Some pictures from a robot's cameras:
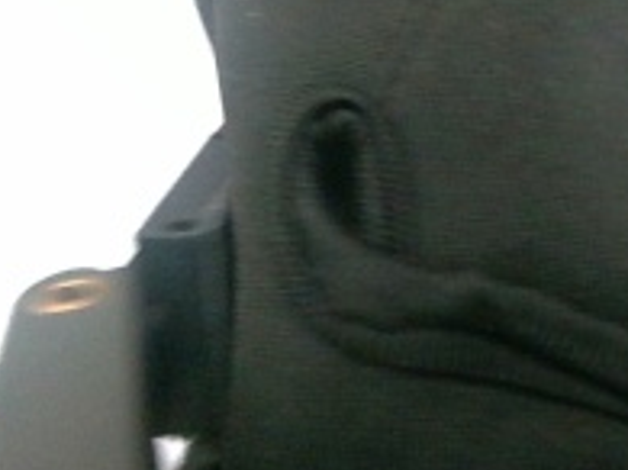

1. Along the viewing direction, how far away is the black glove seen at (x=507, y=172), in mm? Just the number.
67
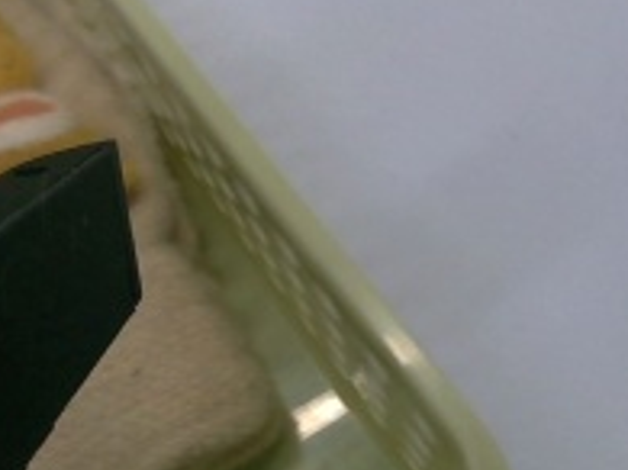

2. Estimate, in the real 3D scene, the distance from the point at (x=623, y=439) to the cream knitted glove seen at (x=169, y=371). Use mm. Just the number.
122
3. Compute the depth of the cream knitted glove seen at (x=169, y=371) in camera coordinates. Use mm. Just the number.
170
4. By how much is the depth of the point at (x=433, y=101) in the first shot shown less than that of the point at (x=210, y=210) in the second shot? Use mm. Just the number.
150
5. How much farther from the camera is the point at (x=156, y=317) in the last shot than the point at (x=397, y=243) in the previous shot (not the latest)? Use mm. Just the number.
107
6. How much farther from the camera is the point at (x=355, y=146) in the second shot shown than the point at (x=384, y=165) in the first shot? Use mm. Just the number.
166
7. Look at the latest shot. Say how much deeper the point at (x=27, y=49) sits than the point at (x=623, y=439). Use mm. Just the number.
37
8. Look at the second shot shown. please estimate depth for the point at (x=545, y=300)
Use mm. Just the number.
206
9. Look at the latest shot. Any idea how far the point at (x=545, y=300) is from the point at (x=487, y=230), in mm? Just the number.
29
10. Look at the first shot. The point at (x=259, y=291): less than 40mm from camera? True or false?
False
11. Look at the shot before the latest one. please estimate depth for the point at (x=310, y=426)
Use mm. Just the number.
65
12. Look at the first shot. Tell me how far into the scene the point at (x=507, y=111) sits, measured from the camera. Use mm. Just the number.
69
